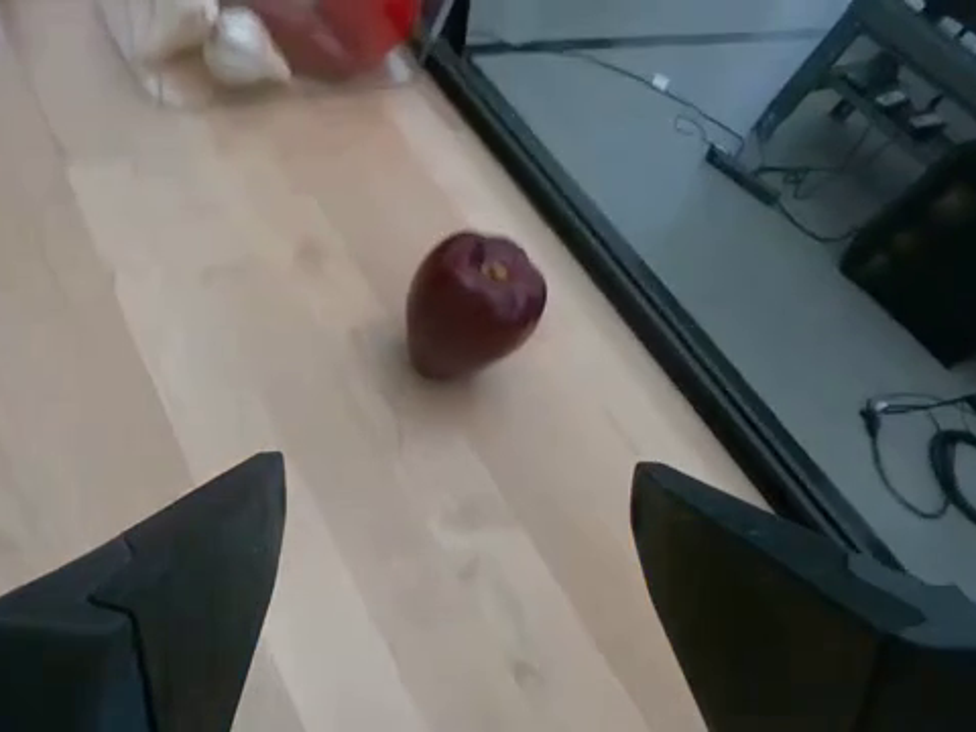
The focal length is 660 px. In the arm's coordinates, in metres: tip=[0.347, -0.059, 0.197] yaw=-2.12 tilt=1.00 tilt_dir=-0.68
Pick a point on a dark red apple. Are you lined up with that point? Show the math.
Dark red apple: at (474, 308)
Going straight down, the gripper lands at: (329, 699)
Gap right in the image ~ 0.051 m
Gap up in the image ~ 0.166 m
Image right, in the arm's axes = (cos(yaw), sin(yaw)) = (cos(-2.12), sin(-2.12)) = (-0.522, -0.853)
Image up, in the arm's axes = (-sin(yaw), cos(yaw)) = (0.853, -0.522)
Move = gap right * image right + gap up * image up = 0.051 * (-0.522, -0.853) + 0.166 * (0.853, -0.522) = (0.115, -0.130) m
New position = tip + move = (0.347, -0.059) + (0.115, -0.130) = (0.462, -0.189) m
Distance to move = sqrt(0.115**2 + (-0.130)**2) = 0.174 m
Lined up (within 0.02 m)? 0.174 >= 0.02, so no
